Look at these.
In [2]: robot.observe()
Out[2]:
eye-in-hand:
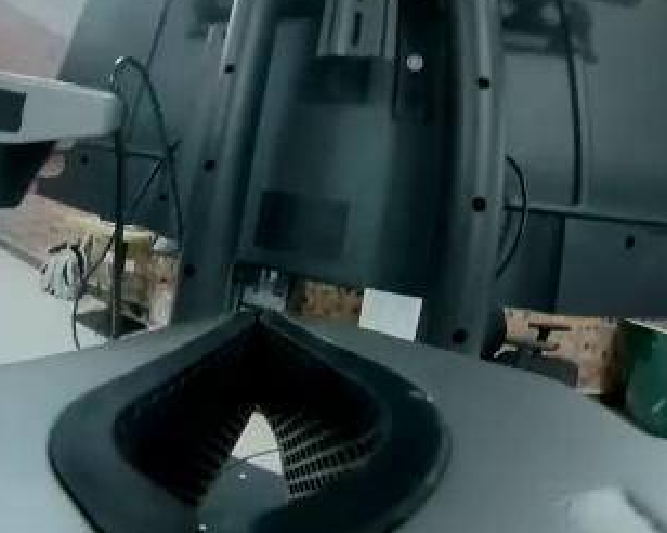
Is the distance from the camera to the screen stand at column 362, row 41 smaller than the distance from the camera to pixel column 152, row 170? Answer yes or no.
Yes
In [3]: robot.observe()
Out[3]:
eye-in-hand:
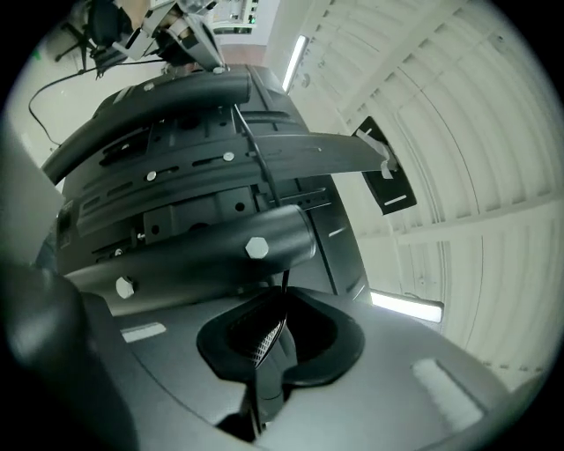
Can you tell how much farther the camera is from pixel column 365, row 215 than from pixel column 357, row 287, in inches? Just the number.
51.4
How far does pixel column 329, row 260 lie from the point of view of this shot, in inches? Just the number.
8.5
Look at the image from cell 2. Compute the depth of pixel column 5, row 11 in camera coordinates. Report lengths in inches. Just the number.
76.6
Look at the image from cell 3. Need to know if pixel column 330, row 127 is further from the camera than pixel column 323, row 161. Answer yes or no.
Yes
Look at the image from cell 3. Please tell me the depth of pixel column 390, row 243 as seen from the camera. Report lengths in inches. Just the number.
46.1
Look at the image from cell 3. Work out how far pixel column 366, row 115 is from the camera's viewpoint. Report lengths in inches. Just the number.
40.9
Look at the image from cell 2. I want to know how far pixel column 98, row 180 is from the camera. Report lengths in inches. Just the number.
14.9
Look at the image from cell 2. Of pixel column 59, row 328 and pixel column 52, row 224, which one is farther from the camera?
pixel column 52, row 224
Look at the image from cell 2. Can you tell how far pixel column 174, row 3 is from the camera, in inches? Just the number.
14.1
